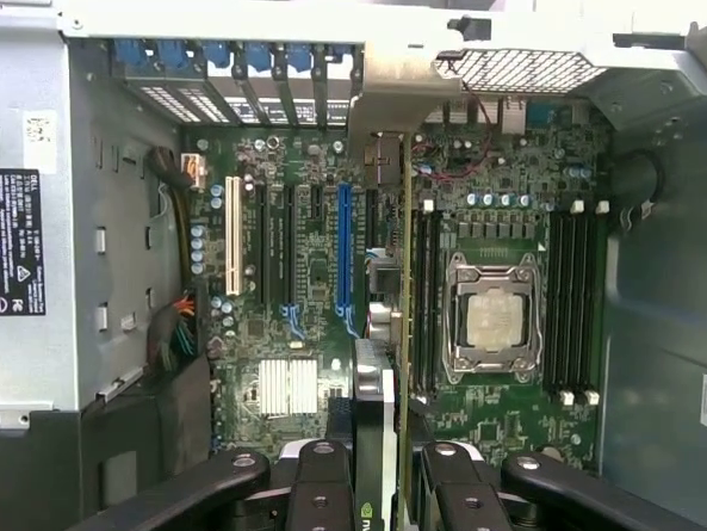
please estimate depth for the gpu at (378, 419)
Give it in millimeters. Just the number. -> 122
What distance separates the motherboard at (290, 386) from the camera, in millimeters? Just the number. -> 359
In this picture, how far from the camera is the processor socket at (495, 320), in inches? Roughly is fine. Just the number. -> 14
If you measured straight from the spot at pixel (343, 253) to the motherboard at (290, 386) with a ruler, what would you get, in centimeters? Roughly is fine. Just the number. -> 11
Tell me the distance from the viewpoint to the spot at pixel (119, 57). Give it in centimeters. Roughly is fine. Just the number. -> 23
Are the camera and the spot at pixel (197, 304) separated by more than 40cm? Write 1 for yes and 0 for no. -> 0
